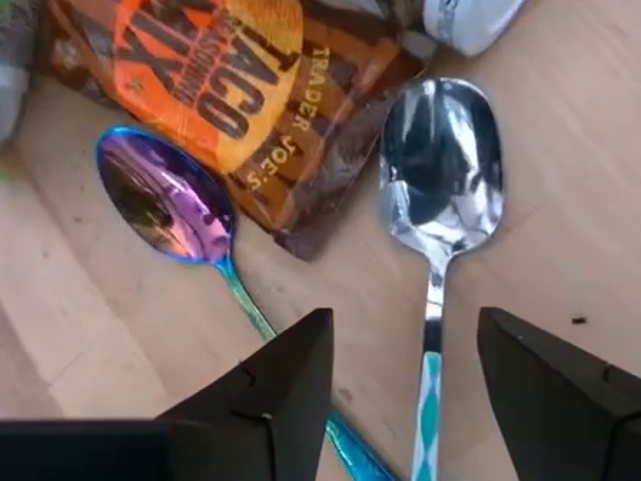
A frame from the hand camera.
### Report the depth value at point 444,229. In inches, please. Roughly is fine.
5in

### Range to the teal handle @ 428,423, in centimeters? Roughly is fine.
13cm

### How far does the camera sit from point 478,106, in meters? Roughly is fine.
0.13m

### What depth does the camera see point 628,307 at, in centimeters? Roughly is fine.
12cm

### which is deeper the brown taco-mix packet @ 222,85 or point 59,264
point 59,264

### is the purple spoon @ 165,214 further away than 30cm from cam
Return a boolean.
false

